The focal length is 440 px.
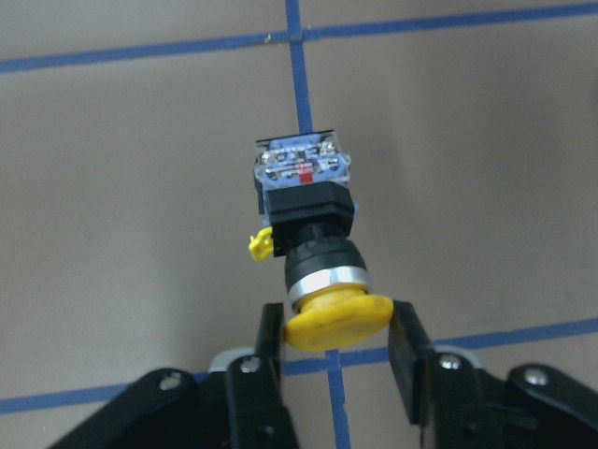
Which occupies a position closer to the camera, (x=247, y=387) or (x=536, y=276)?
(x=247, y=387)

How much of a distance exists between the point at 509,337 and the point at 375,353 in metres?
0.096

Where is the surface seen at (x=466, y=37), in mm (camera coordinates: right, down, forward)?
(111, -128, 301)

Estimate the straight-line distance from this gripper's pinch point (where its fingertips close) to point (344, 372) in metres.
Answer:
0.155

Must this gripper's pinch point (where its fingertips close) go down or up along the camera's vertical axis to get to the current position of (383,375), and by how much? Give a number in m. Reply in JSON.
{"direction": "down", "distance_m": 0.066}

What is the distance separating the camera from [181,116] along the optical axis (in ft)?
0.958

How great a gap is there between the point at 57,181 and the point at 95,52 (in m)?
0.089

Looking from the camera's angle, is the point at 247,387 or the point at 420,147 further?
the point at 420,147

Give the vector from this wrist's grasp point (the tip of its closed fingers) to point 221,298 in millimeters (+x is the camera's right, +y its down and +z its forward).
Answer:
(-68, 12, 136)

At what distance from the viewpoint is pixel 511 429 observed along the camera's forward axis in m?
0.097

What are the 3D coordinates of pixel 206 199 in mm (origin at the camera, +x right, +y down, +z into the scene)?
(-67, -16, 293)

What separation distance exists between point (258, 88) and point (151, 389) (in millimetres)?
232

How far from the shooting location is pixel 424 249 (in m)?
0.301

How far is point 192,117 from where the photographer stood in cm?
29.2

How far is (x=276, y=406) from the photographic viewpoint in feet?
0.289

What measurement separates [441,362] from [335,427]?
21.4 centimetres

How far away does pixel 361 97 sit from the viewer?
29.8 centimetres

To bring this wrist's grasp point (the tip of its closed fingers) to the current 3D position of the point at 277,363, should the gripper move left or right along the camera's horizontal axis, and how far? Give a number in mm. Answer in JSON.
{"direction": "left", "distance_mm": 20}

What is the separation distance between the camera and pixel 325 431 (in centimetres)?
30.0

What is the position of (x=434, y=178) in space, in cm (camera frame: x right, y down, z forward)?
(8.8, -3.1, 30.1)

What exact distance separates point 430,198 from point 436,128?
0.048 meters

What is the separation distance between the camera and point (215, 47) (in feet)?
0.960

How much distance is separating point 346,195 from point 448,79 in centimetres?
19.0

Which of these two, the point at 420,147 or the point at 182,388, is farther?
the point at 420,147

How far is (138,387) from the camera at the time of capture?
0.338 feet
